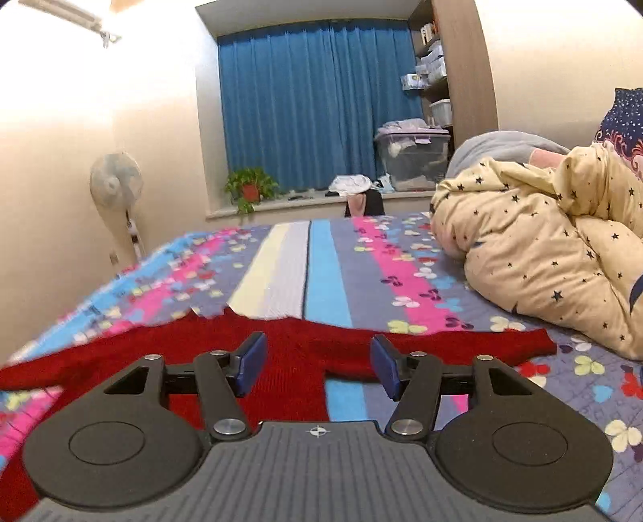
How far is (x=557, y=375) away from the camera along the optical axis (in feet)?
1.138

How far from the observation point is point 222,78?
7.544 feet

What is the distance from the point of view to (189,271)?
1012mm

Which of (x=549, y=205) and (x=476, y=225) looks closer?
(x=549, y=205)

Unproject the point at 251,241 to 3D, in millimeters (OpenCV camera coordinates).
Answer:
(-305, -123, 1330)

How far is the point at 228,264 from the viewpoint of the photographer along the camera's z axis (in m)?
1.036

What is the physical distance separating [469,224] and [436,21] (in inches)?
85.66

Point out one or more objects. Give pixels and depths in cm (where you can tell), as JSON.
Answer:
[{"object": "clear storage box", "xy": [413, 156]}, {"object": "sweater", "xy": [201, 349]}, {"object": "potted plant", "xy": [251, 188], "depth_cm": 220.0}, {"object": "duvet", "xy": [534, 245], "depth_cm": 49.9}, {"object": "standing fan", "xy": [117, 180], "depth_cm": 164.2}]

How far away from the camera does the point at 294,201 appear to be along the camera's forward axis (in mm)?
2079

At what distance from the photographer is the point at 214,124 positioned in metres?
2.198

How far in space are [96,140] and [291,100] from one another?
1684 mm

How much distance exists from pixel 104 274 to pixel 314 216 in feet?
5.305

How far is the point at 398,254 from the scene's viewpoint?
1003 mm

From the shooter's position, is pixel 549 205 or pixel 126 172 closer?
pixel 549 205

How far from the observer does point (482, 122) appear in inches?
69.93

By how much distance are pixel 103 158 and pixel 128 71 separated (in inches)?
33.35

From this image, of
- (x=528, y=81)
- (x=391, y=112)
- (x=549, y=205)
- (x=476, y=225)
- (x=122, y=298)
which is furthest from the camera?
(x=391, y=112)

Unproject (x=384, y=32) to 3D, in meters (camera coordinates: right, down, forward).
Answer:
(0.608, -2.207, 2.129)
